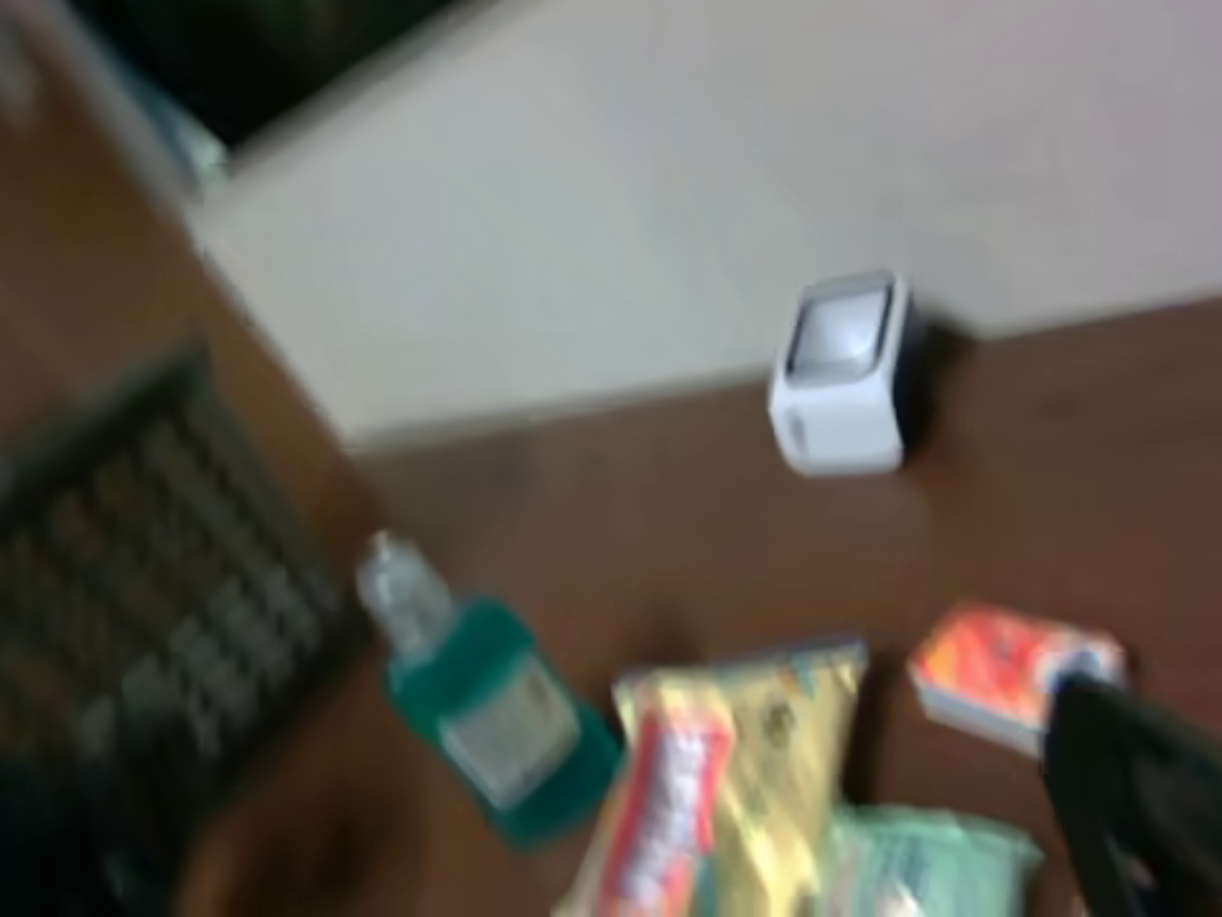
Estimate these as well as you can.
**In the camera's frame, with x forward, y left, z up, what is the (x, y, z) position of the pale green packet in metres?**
(0.294, -0.114, -0.146)

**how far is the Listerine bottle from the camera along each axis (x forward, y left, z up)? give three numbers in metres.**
(0.386, 0.056, -0.114)

